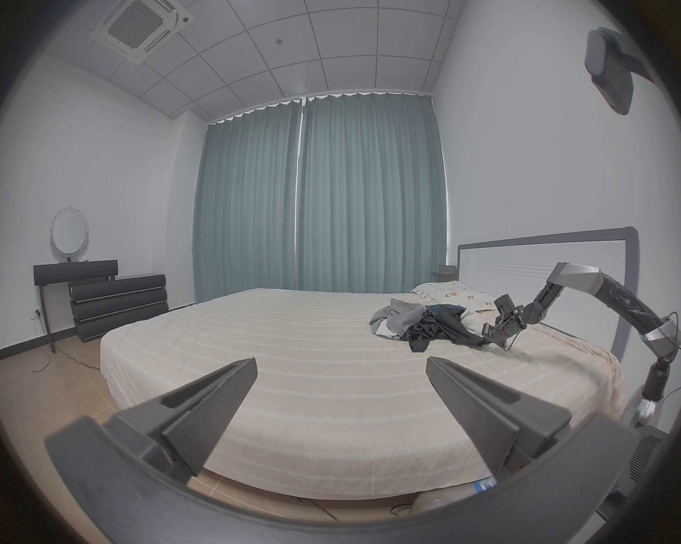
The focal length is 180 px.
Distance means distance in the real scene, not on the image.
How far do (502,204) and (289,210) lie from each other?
77.65 inches

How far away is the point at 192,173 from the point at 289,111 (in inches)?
63.90

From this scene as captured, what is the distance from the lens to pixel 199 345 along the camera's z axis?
1.784ft

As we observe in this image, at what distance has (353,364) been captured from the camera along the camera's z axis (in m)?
0.522

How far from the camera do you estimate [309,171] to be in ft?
6.375

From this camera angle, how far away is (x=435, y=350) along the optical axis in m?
0.582

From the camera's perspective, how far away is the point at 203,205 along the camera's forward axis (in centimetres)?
213.2

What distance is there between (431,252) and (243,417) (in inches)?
81.46

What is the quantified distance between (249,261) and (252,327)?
155.8cm

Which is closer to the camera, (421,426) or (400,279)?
(421,426)

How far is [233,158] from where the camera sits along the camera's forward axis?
2.036 meters

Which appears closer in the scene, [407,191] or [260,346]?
[260,346]

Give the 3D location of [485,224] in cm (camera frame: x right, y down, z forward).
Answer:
(108.4, -35.5, 112.7)

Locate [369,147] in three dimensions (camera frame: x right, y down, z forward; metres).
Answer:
(0.332, -1.415, 1.844)

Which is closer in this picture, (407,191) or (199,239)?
(407,191)

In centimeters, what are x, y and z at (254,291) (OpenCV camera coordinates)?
(-78.6, 18.0, 159.8)

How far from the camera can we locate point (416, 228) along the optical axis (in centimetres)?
187.6

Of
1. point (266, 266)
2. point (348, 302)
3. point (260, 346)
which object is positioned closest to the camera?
point (260, 346)

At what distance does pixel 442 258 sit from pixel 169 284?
3355 mm

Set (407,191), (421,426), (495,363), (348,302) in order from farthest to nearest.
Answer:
(407,191) > (348,302) > (495,363) > (421,426)

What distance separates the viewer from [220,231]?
2.127 meters

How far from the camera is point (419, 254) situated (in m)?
1.899

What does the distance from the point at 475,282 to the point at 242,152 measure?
9.836ft
